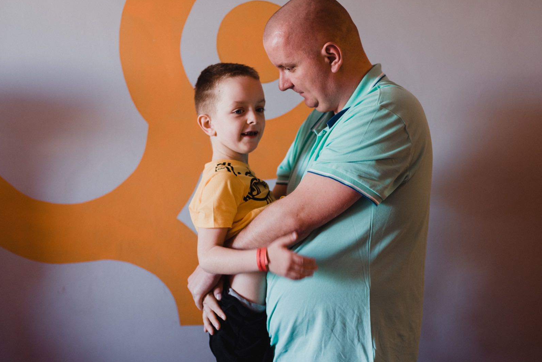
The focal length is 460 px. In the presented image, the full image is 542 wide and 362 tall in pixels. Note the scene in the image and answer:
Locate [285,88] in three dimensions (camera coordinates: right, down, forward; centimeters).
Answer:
(5, -31, 155)

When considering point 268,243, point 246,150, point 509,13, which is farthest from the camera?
point 509,13

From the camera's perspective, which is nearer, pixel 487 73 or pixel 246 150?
pixel 246 150

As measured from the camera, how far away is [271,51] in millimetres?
1505

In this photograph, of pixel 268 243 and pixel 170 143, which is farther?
pixel 170 143

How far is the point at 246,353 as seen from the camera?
1421mm

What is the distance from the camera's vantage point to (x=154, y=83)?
2.21 metres

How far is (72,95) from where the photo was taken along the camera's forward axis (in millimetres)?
2208

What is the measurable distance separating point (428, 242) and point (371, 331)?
1037mm

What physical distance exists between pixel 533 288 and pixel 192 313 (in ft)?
5.46

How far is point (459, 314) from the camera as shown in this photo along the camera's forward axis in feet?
7.35

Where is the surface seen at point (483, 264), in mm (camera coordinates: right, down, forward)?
(1032, 405, 2225)

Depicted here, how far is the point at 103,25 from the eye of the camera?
221 centimetres

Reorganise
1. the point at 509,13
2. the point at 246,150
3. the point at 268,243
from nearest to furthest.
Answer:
the point at 268,243 < the point at 246,150 < the point at 509,13

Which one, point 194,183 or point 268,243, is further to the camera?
point 194,183

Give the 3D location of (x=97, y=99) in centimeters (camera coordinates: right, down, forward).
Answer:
(-81, -38, 221)

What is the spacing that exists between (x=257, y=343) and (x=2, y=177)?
5.07 ft

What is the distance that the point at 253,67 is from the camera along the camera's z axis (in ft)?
7.25

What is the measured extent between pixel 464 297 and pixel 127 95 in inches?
74.3

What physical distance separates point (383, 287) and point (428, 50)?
1326mm

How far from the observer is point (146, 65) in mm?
2211

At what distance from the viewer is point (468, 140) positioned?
220 cm

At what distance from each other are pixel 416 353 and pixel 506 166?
1.16m
